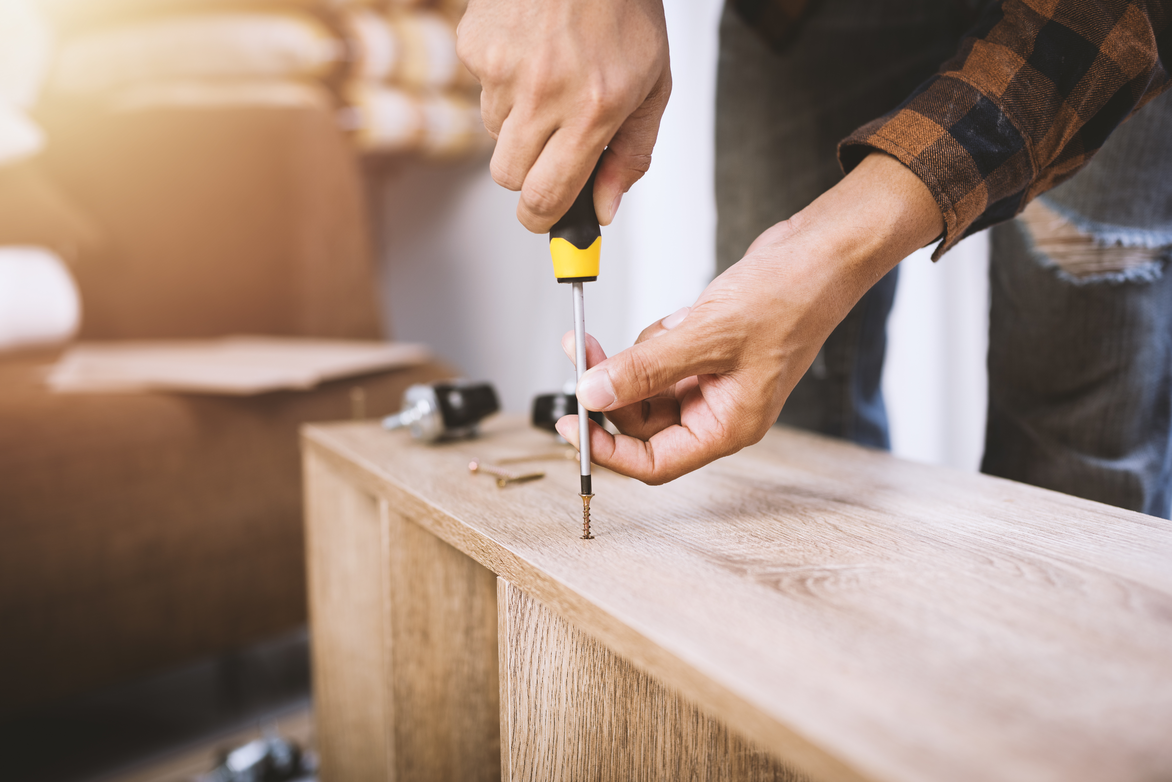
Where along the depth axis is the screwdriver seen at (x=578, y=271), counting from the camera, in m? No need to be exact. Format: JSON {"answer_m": 0.39}
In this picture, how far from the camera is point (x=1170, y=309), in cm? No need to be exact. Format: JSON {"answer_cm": 57}
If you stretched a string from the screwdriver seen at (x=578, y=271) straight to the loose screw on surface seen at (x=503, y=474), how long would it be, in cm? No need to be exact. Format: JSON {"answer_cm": 13}
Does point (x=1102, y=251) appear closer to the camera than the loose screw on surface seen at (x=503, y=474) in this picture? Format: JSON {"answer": false}
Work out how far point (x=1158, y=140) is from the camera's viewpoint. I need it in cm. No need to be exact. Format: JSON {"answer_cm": 54}
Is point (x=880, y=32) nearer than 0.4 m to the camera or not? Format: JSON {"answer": false}
